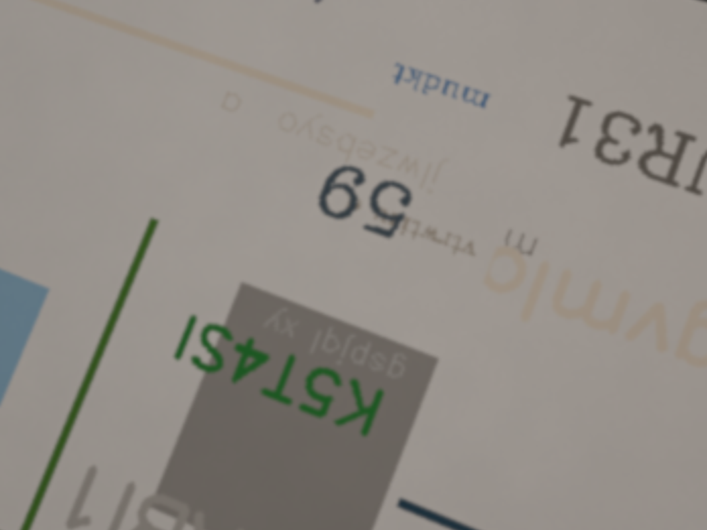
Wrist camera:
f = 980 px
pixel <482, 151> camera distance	0.134m
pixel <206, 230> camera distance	0.135m
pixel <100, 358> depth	0.133m
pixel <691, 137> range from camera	0.132m
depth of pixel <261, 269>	0.133m
